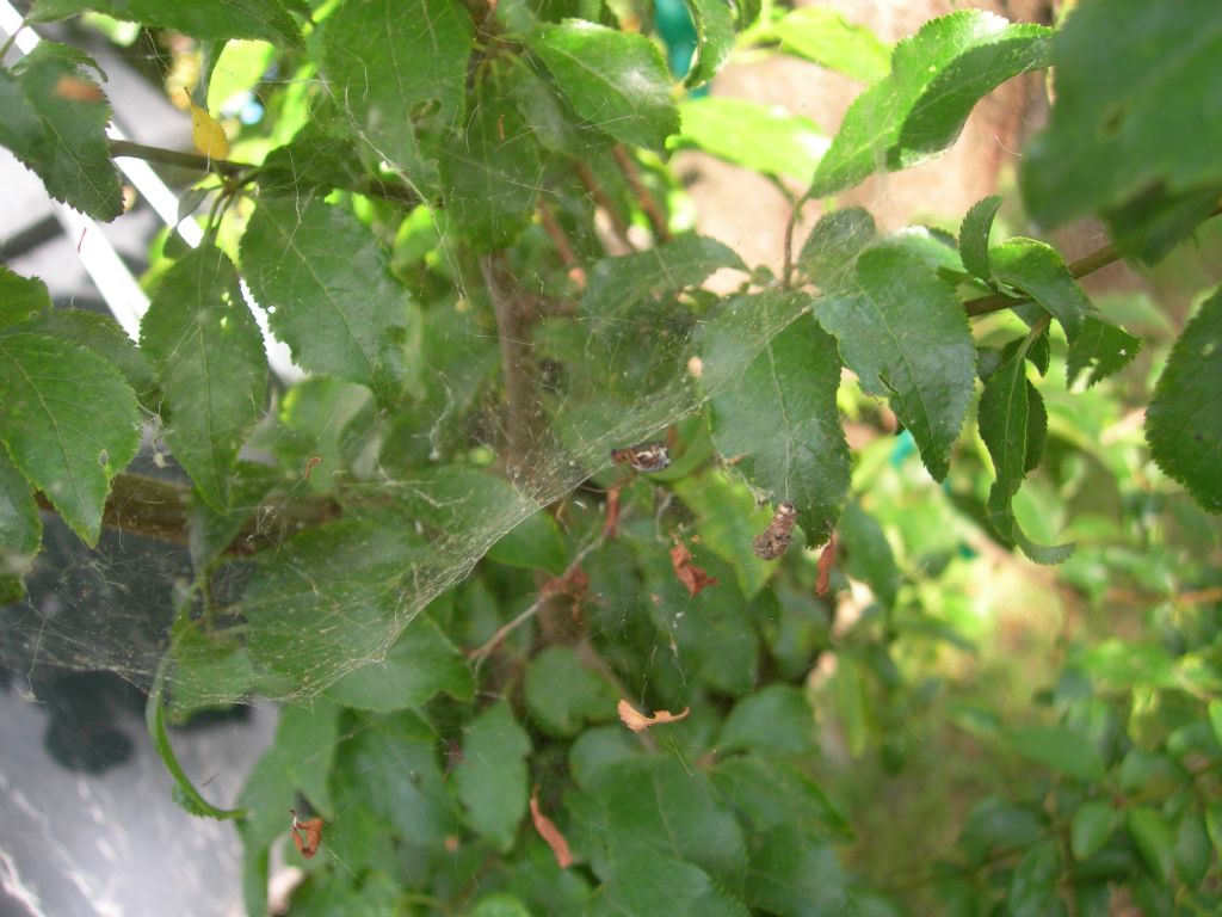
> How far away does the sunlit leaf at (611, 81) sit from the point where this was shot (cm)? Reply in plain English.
The picture puts the sunlit leaf at (611, 81) at a depth of 27.9 centimetres.
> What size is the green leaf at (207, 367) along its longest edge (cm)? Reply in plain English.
The longest side of the green leaf at (207, 367) is approximately 5.2 centimetres.
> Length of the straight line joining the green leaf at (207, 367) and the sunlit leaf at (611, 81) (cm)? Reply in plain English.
The actual distance between the green leaf at (207, 367) and the sunlit leaf at (611, 81) is close to 9.9 centimetres.
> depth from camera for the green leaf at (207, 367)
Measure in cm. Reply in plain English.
The green leaf at (207, 367) is at a depth of 27.9 centimetres.
